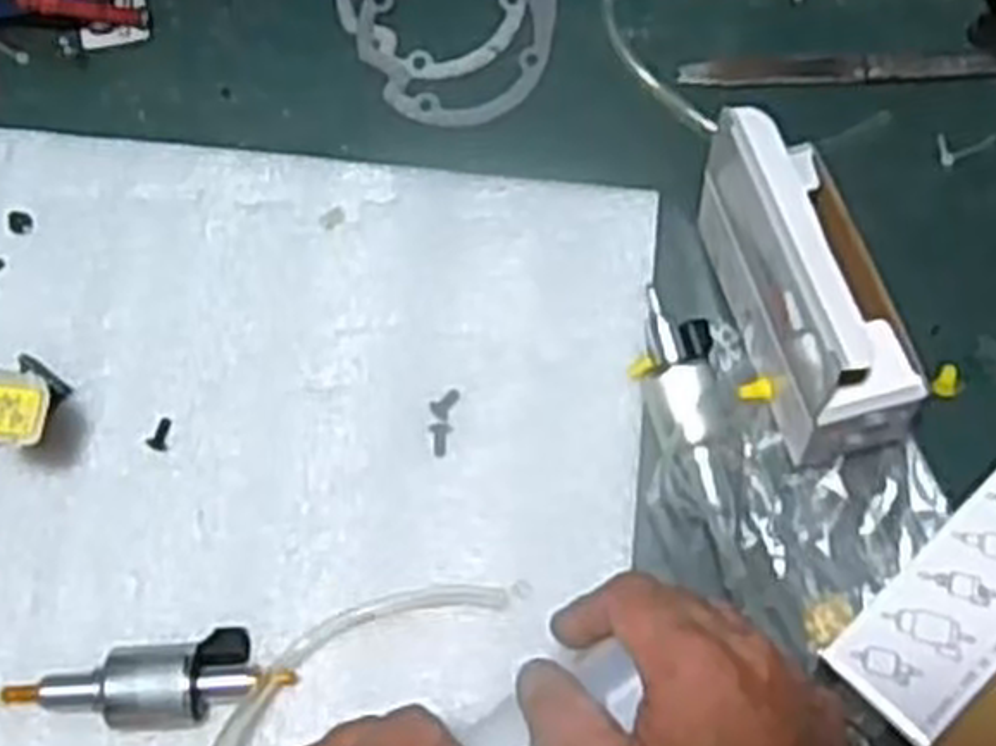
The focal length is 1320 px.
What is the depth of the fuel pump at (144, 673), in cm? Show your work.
Opposite edges: (0, 702), (251, 652)
Physical size ≈ 11.4 cm
Size in pixels = √((251 − 0)² + (702 − 652)²) = 256 px
Depth = focal length × physical size ÷ size in pixels = 1320 × 11.4 ÷ 256 = 58.8 cm
